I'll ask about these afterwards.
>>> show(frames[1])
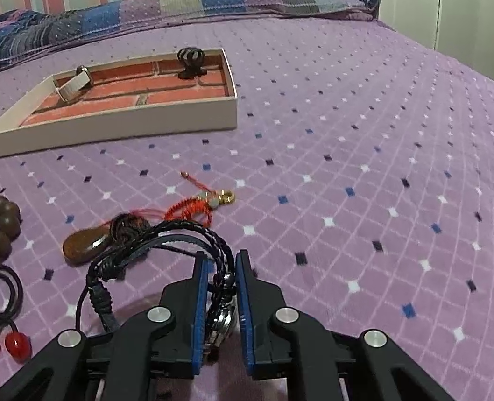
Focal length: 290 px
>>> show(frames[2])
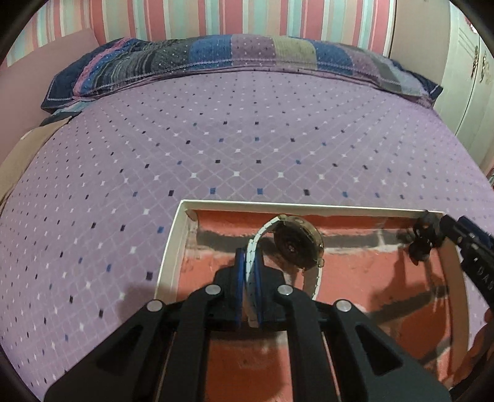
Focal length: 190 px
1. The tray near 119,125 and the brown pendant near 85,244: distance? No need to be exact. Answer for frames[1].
approx. 16 cm
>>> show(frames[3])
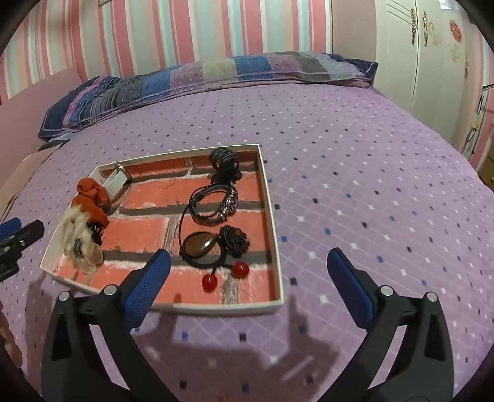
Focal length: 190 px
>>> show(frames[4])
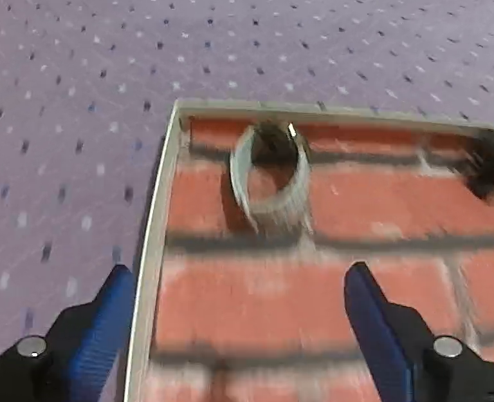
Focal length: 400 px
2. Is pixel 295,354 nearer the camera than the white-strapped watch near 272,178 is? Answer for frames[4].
yes
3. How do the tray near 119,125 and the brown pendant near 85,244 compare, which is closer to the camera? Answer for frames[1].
the brown pendant
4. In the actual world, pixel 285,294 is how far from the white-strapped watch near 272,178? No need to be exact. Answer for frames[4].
approx. 9 cm
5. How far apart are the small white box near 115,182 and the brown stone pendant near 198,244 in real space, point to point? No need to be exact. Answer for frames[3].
approx. 19 cm
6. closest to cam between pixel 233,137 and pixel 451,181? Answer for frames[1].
pixel 451,181
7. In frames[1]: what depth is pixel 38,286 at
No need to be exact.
approx. 14 cm
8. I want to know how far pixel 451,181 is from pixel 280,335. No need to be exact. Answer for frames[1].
approx. 23 cm
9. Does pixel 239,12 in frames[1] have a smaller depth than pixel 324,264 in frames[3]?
no
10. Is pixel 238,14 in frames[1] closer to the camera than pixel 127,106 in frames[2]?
no
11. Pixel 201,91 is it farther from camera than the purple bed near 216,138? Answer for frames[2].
yes
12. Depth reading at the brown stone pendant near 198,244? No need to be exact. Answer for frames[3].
approx. 20 cm
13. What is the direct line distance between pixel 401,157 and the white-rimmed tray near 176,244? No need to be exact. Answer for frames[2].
approx. 39 cm
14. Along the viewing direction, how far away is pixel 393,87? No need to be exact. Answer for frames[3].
approx. 78 cm
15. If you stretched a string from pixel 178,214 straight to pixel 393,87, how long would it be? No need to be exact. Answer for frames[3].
approx. 136 cm
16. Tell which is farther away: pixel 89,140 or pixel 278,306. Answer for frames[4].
pixel 89,140
